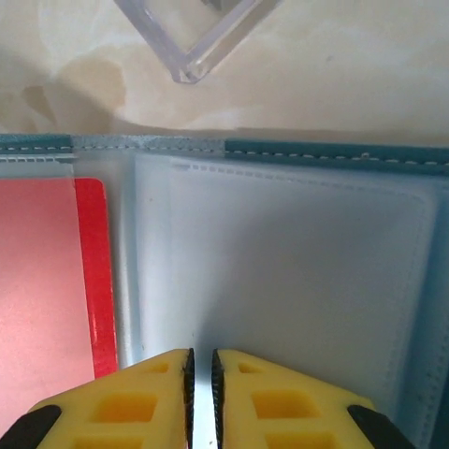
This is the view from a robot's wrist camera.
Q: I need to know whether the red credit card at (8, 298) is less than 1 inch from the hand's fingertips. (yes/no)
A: No
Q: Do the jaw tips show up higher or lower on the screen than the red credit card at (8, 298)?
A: Lower
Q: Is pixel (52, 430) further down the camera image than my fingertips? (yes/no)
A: Yes
